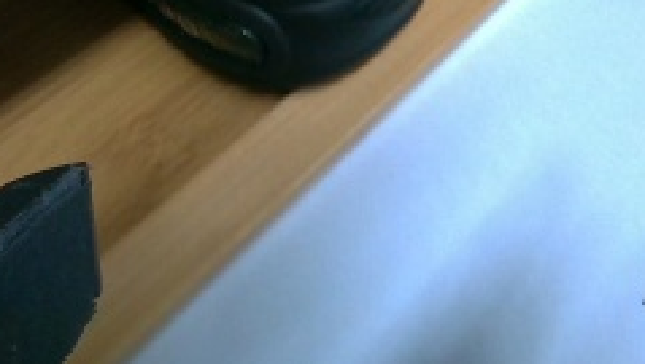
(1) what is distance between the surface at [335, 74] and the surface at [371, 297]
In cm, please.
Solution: Around 6 cm, point to point.
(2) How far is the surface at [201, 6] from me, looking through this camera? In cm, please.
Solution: 14 cm, roughly.
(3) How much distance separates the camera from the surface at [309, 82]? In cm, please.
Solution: Its depth is about 15 cm.
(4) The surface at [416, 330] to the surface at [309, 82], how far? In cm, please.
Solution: Approximately 7 cm.
